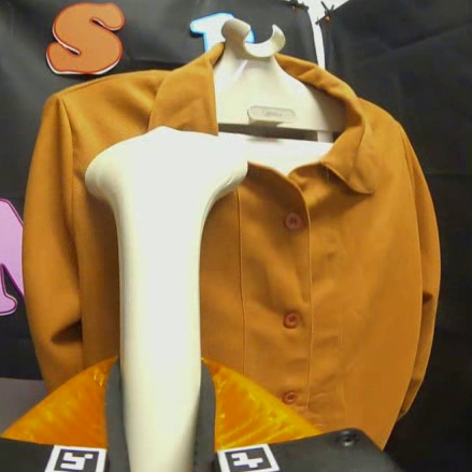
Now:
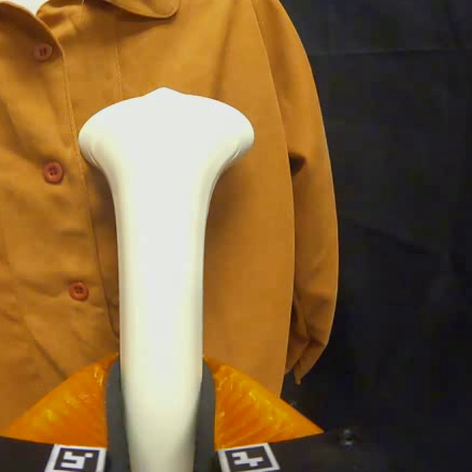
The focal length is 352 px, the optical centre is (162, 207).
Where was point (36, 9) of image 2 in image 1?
[283, 172]
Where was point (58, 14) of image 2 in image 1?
[306, 183]
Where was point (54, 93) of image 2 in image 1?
[304, 255]
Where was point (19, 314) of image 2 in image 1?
hidden
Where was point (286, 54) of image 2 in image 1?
[426, 216]
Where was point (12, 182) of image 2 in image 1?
[267, 325]
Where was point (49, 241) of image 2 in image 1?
[287, 368]
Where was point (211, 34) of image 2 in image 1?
[395, 208]
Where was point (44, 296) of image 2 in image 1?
hidden
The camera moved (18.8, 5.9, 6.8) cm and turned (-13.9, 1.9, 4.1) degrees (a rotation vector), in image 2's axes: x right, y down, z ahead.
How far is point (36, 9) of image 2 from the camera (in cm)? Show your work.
In image 1: (283, 172)
Lens distortion: too large to triangulate
Estimated depth ~ 21.5 cm
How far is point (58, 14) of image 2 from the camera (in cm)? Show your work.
In image 1: (306, 183)
Lens distortion: too large to triangulate
Estimated depth ~ 21.2 cm
